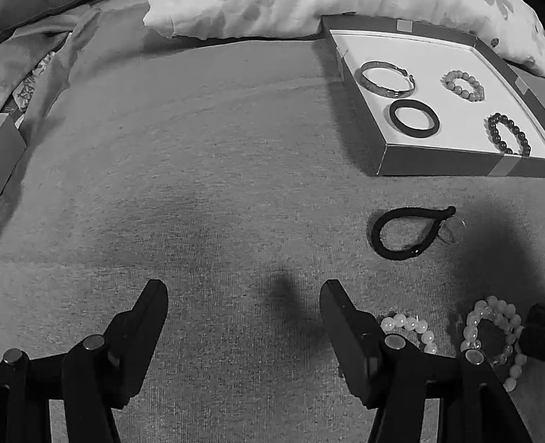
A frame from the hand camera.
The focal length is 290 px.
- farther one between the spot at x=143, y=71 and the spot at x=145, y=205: The spot at x=143, y=71
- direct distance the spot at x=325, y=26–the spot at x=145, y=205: 12 inches
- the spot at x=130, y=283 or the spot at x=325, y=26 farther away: The spot at x=325, y=26
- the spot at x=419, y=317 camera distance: 6 inches
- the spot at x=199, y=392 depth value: 5 inches
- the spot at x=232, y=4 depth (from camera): 11 inches
